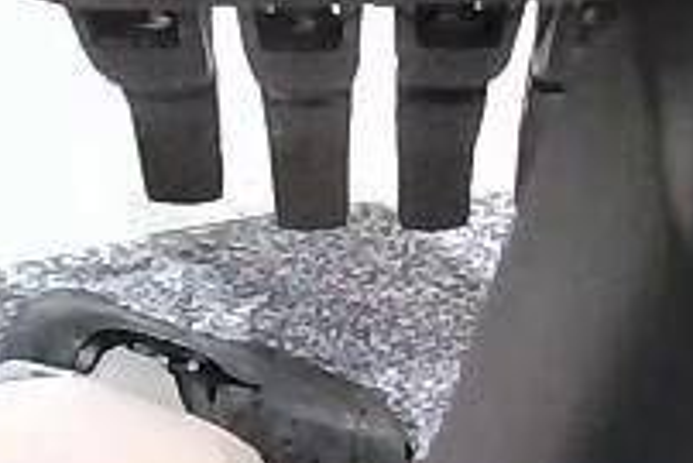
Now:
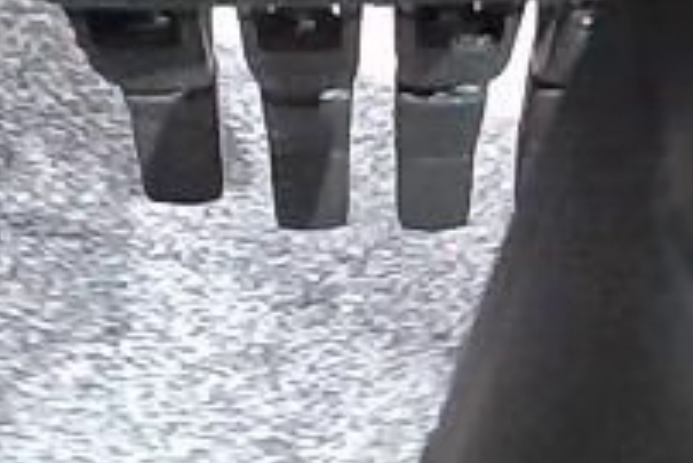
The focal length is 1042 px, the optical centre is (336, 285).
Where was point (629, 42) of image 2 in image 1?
on the gripper
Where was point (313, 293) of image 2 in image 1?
out of view
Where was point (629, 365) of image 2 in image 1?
on the gripper
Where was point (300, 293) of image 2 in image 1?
out of view
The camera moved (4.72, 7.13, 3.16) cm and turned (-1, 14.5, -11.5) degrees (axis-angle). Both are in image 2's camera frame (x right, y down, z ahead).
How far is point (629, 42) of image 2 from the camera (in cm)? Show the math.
Same point in image 1: it moves with the camera, so can't triangulate
Depth by eye ≈ 6.0 cm
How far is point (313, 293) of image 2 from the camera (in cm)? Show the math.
Same point in image 1: out of view, so can't triangulate
Depth by eye ≈ 50.9 cm
